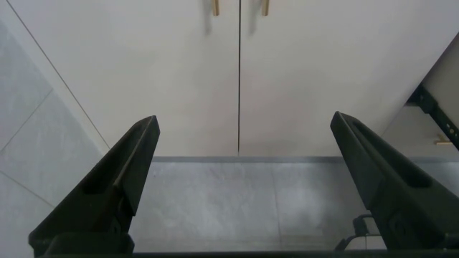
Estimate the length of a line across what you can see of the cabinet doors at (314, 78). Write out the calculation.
Physical span ≈ 41.8 cm
Endpoints: (241, 78), (423, 78)
Apparent span = 423 - 241 = 182 px
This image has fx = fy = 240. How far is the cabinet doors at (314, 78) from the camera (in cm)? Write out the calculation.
Distance from the camera = focal length * physical span / apparent span = 240 * 41.8 / 182 = 55.1 cm
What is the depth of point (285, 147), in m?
0.753
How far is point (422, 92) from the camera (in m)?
0.568
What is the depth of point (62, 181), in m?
0.594
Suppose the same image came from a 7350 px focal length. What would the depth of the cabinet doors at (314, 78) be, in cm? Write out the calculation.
Distance from the camera = focal length * physical span / apparent span = 7350 * 41.8 / 182 = 1688.1 cm
